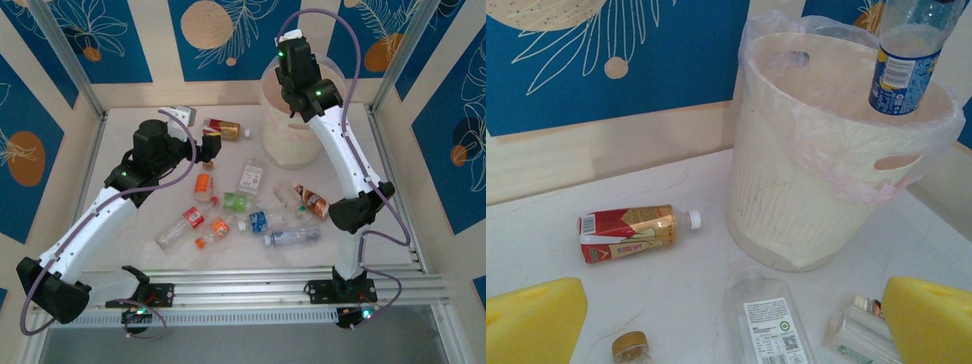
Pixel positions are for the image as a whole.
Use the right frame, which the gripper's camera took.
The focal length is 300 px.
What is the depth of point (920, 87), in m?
0.271
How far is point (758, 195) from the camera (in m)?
0.405
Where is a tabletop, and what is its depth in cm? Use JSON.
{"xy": [676, 296], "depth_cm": 43.4}
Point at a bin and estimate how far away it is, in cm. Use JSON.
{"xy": [790, 205], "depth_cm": 38.1}
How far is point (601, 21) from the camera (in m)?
0.408
